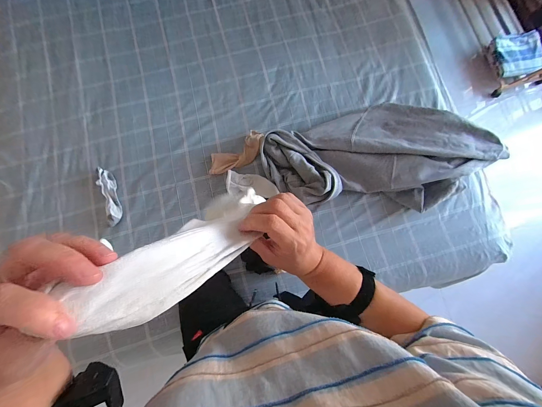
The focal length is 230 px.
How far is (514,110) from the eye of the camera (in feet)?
5.648

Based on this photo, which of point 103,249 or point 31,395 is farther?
point 31,395

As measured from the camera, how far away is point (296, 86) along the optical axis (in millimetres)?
912

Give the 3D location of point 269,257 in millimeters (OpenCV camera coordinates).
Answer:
(-2, 67, 286)

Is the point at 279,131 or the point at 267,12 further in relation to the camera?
the point at 267,12

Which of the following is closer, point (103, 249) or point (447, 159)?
point (103, 249)

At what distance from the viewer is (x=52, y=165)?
2.736 feet

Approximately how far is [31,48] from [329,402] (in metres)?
1.486

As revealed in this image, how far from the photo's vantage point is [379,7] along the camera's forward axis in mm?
986

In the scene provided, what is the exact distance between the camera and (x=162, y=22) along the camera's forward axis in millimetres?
979

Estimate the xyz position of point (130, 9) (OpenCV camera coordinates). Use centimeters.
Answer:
(-60.2, -83.3, 98.9)

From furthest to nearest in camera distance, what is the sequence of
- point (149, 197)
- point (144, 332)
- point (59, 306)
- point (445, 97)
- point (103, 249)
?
1. point (445, 97)
2. point (149, 197)
3. point (144, 332)
4. point (103, 249)
5. point (59, 306)

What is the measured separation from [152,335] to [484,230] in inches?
46.54

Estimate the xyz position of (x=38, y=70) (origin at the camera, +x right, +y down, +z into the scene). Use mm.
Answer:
(-924, -528, 915)

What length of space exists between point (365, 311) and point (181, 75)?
102.3 cm

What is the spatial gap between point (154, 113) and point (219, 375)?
0.917m

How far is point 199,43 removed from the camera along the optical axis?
0.960 m

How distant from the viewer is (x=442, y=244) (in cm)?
80.4

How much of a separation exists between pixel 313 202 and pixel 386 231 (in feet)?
0.952

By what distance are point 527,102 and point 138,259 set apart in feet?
8.321

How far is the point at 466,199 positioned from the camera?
2.755 ft

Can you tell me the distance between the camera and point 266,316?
0.952 feet

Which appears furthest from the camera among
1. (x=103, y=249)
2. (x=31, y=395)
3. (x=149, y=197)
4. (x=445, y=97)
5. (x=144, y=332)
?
(x=445, y=97)
